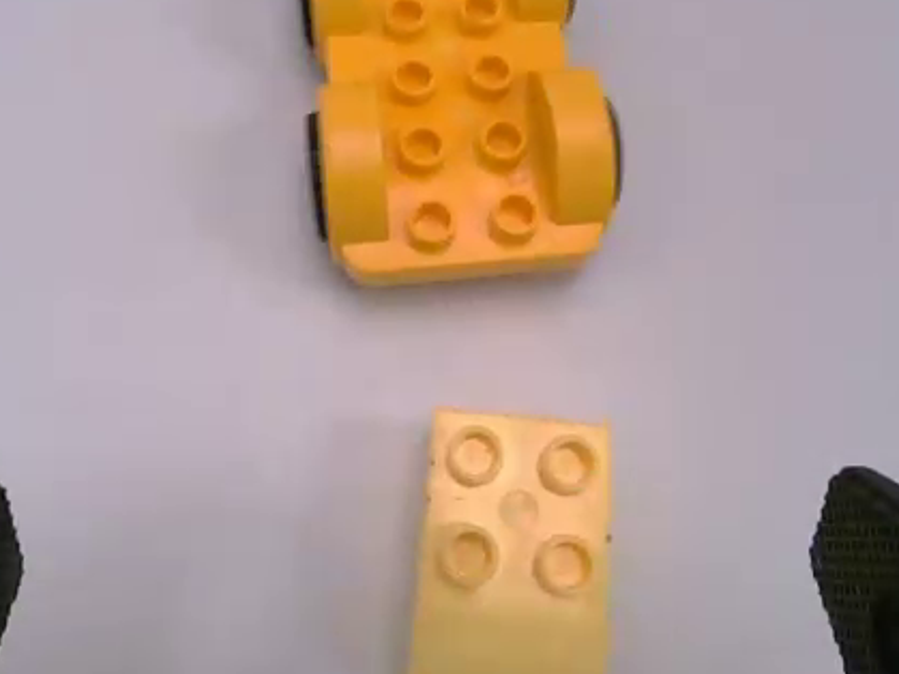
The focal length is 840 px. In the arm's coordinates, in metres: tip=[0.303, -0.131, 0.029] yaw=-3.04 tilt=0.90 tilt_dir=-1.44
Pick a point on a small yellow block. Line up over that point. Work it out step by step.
Small yellow block: at (513, 572)
Where the gripper would land: (430, 549)
Error right in the picture ≈ 0.014 m
Error up in the picture ≈ -0.003 m
Picture right, in the arm's axes = (cos(yaw), sin(yaw)) = (cos(-3.04), sin(-3.04)) = (-0.995, -0.101)
Picture up, in the arm's axes = (-sin(yaw), cos(yaw)) = (0.101, -0.995)
Move = error right · picture right + error up · picture up = 0.014 · (-0.995, -0.101) + (-0.003) · (0.101, -0.995) = (-0.014, 0.002) m
Goal = tip + move = (0.303, -0.131) + (-0.014, 0.002) = (0.289, -0.129) m
Distance to move = √((-0.014)² + 0.002²) = 0.014 m
Lined up already (within 0.02 m)? 0.014 < 0.02, so yes
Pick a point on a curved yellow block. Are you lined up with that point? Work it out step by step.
Curved yellow block: at (571, 123)
Where the gripper would land: (430, 549)
Error right in the picture ≈ 0.028 m
Error up in the picture ≈ 0.074 m
Picture right, in the arm's axes = (cos(yaw), sin(yaw)) = (cos(-3.04), sin(-3.04)) = (-0.995, -0.101)
Picture up, in the arm's axes = (-sin(yaw), cos(yaw)) = (0.101, -0.995)
Move = error right · picture right + error up · picture up = 0.028 · (-0.995, -0.101) + 0.074 · (0.101, -0.995) = (-0.020, -0.076) m
Goal = tip + move = (0.303, -0.131) + (-0.020, -0.076) = (0.283, -0.207) m
Distance to move = √((-0.020)² + (-0.076)²) = 0.079 m
Lined up (within 0.02 m)? 0.079 ≥ 0.02, so no
